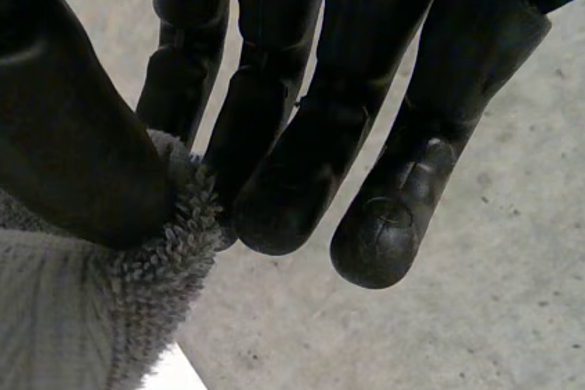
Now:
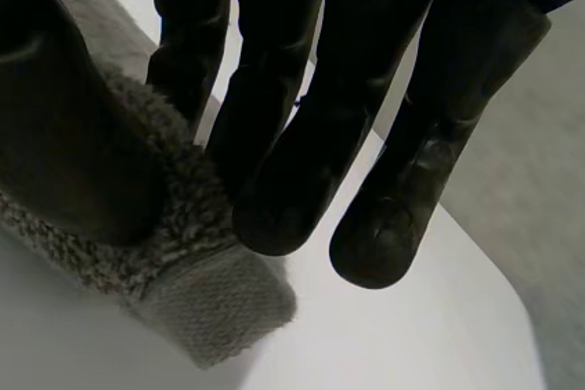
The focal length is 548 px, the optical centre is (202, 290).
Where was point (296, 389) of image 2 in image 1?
out of view
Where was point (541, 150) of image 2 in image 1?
out of view
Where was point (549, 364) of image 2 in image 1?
out of view
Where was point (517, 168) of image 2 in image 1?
out of view
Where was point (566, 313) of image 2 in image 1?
out of view
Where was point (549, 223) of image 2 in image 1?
out of view
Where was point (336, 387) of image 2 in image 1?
out of view
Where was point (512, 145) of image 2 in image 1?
out of view
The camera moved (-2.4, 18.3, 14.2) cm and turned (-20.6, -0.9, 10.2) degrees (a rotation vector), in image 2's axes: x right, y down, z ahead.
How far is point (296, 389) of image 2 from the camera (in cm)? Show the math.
In image 1: out of view, so can't triangulate
Depth ≈ 22.2 cm
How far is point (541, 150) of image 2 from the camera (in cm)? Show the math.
In image 1: out of view, so can't triangulate
Depth ≈ 52.1 cm
